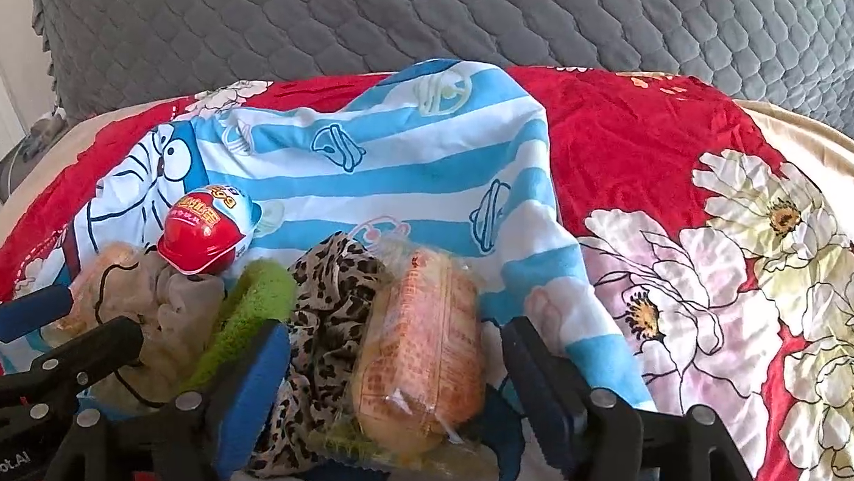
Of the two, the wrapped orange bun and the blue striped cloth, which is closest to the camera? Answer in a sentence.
It's the wrapped orange bun.

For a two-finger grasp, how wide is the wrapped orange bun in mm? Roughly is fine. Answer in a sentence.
My estimate is 43 millimetres.

